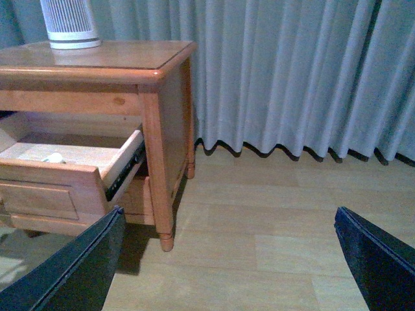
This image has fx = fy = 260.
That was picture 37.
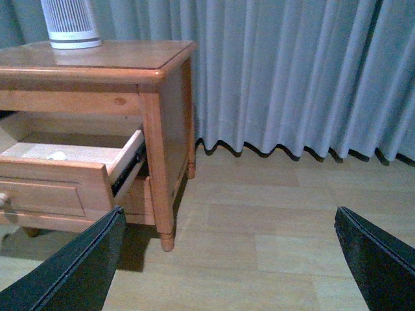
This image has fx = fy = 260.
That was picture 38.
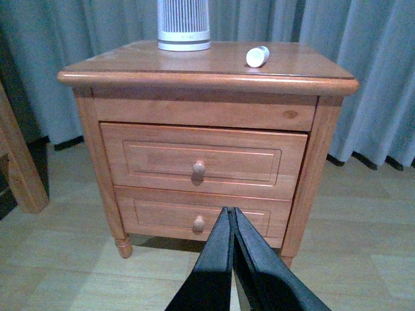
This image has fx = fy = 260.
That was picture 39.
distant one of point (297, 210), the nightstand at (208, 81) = point (297, 210)
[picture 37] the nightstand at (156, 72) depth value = 433 millimetres
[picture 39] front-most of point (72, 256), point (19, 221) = point (72, 256)
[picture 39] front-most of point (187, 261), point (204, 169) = point (204, 169)
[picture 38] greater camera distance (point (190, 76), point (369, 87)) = point (369, 87)
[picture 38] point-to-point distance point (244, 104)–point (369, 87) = 469 millimetres
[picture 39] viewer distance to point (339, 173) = 1030 millimetres
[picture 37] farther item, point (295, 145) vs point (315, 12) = point (295, 145)
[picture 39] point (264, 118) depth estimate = 435 millimetres
